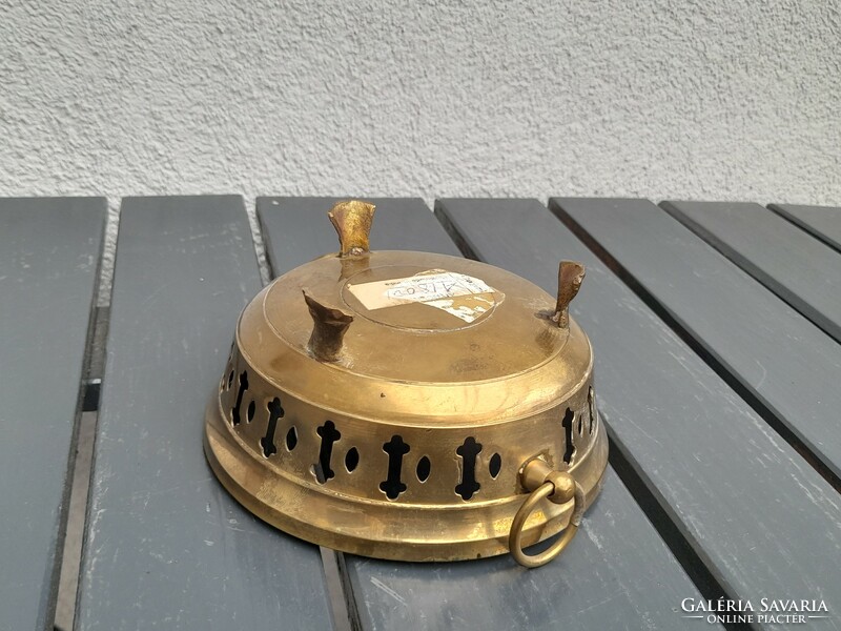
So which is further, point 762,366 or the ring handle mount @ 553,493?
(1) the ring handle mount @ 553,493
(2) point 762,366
2

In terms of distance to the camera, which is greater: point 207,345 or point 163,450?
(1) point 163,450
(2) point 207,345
2

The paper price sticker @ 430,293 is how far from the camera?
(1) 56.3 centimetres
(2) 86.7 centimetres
1

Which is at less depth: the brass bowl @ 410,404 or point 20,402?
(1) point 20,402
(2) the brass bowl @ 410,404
2

